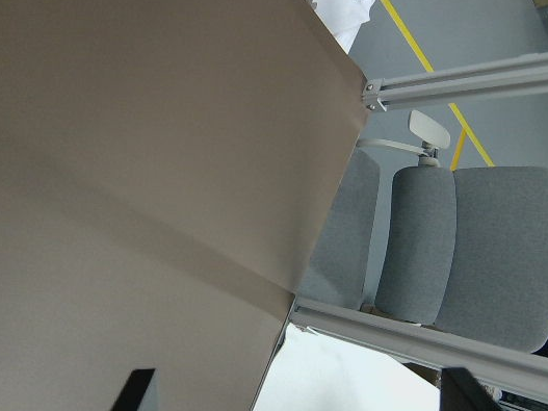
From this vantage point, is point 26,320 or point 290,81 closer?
point 26,320

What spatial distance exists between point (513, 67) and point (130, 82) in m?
0.464

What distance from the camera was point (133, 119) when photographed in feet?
1.440

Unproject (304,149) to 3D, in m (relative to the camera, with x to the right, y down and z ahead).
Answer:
(0.038, -0.071, 0.609)

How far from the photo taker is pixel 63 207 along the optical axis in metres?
0.389

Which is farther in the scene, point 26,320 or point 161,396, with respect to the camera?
point 161,396

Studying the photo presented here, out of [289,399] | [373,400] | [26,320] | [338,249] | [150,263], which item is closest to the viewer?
[26,320]

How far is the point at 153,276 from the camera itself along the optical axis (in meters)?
0.452

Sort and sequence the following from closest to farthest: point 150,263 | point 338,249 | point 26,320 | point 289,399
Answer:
1. point 26,320
2. point 150,263
3. point 289,399
4. point 338,249

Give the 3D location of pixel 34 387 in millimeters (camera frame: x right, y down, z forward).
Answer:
(-184, 140, 366)

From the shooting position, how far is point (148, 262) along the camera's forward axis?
1.468ft

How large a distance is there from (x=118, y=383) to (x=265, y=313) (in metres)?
0.193

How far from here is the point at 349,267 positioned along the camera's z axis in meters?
1.244

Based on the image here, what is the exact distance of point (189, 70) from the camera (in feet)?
1.589

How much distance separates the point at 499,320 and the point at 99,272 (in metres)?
0.883

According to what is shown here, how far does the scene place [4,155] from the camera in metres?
0.358

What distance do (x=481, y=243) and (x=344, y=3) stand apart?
2.074ft

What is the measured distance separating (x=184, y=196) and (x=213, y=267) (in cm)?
8.4

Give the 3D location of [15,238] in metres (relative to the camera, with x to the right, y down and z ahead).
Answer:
(-0.197, 0.025, 0.361)

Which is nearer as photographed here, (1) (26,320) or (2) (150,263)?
(1) (26,320)

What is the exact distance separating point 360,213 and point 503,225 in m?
0.362

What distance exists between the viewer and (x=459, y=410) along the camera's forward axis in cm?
11.7

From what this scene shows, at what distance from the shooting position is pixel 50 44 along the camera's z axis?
387 mm
